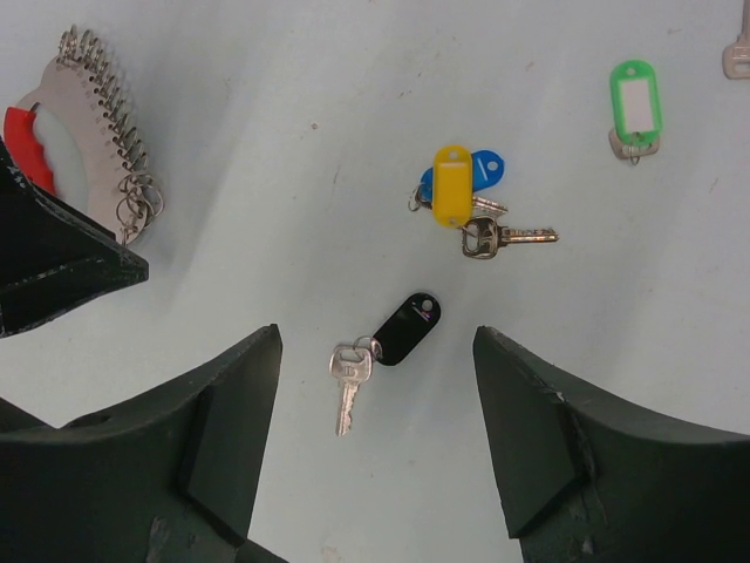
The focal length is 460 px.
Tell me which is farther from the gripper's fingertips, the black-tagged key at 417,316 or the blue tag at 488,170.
the blue tag

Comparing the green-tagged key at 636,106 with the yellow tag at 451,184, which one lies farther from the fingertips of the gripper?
the green-tagged key

